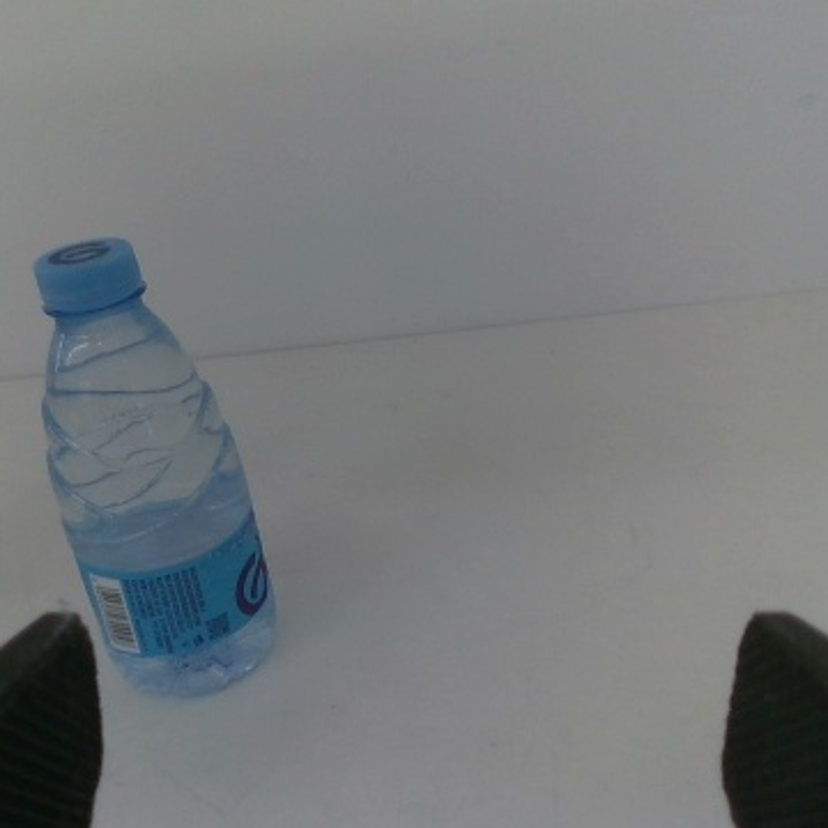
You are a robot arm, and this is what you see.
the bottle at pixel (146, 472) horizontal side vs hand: left
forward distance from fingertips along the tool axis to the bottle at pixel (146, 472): 21 cm
